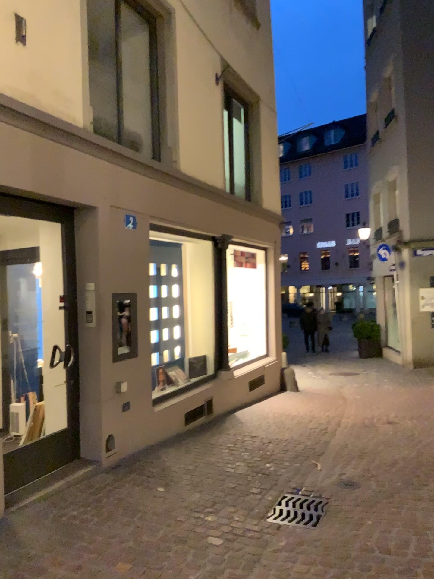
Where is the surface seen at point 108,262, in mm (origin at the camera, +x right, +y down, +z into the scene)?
(-1036, -200, 4598)

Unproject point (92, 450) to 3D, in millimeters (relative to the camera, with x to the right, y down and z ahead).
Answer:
(-1121, 1516, 4336)

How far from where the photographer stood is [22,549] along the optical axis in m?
2.76

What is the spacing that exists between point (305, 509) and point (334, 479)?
765 millimetres

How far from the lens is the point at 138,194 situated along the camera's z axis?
488 centimetres

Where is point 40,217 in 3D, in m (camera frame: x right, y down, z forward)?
(-1.49, -0.56, 4.06)

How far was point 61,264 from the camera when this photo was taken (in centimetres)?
463

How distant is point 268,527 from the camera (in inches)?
126

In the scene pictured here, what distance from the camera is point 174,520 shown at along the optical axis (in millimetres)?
3266

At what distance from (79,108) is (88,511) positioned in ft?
10.7

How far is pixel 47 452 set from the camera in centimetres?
403

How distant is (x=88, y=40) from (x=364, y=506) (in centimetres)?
448

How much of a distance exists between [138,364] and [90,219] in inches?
60.8

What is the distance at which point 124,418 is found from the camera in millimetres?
4691

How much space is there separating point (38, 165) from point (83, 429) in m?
2.36

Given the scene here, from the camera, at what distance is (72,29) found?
411 centimetres

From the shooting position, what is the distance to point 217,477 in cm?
418

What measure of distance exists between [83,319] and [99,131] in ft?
5.64
